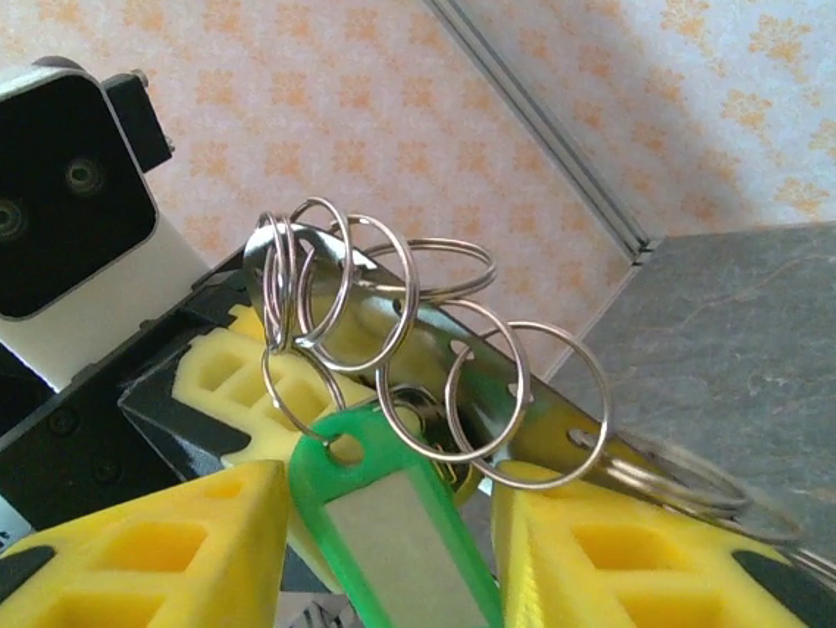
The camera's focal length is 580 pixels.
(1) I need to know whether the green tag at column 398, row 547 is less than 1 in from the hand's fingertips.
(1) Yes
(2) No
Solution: (1) Yes
